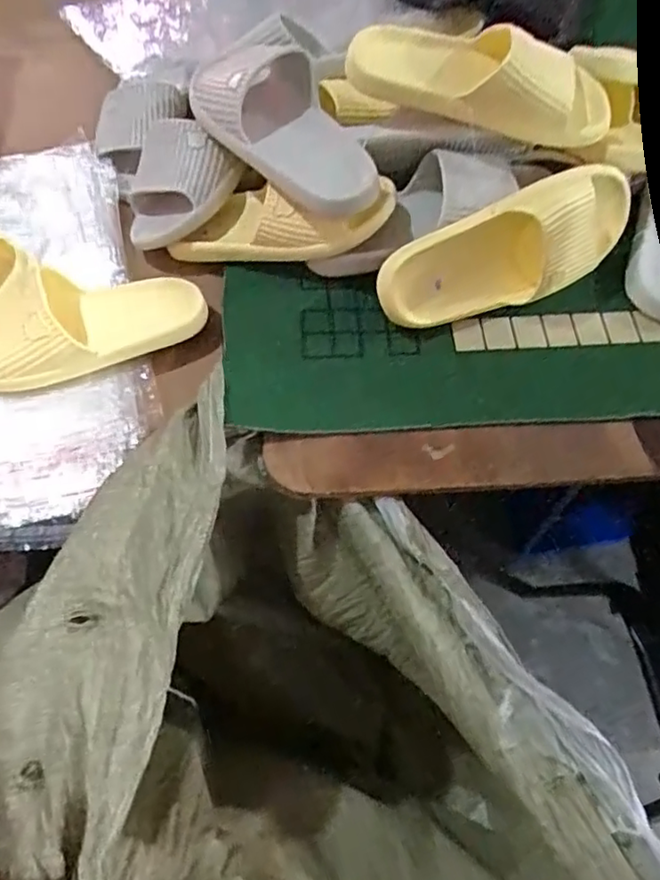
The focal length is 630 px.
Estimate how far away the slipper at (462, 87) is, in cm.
59.6
